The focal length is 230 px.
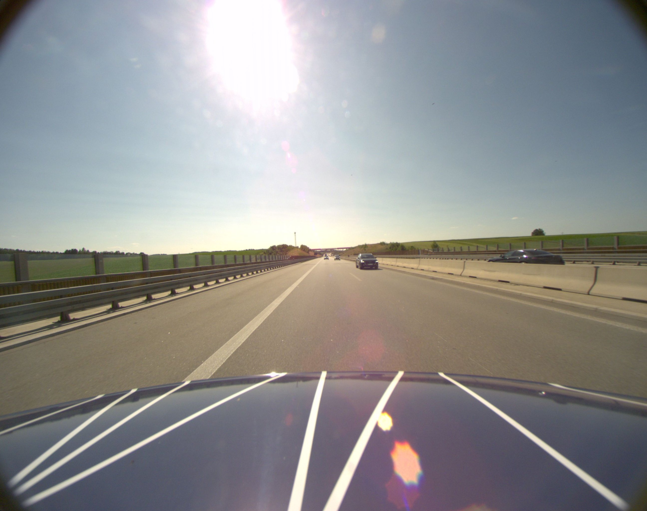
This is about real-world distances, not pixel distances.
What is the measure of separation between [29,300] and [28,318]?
1.42 ft

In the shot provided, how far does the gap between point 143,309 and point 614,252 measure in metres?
30.1

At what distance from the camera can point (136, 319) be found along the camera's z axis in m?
6.52

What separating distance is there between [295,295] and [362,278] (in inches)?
292

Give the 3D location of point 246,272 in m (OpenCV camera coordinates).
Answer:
(-6.19, 1.10, 17.90)

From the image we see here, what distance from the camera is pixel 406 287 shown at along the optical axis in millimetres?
11333

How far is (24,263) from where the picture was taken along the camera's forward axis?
588cm

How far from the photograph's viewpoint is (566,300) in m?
6.95

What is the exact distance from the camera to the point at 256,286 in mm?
12827

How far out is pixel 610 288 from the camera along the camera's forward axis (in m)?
6.05

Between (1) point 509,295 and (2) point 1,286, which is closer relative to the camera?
(2) point 1,286

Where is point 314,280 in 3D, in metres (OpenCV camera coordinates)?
(-0.67, 1.48, 15.10)

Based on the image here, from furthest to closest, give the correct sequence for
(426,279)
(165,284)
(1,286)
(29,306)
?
(426,279)
(165,284)
(1,286)
(29,306)

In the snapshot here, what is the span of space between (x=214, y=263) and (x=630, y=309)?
18293 millimetres

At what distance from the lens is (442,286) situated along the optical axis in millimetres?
11835

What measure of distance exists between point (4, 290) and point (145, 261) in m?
4.55

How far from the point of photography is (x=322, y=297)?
9024mm

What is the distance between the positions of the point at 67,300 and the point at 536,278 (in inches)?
564

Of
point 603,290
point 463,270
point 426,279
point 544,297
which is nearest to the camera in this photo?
point 603,290

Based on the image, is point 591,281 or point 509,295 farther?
point 509,295

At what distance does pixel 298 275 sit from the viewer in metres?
19.1

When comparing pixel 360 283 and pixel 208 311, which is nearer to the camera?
pixel 208 311

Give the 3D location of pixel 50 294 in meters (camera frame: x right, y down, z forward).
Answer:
(-7.69, 1.02, 6.35)
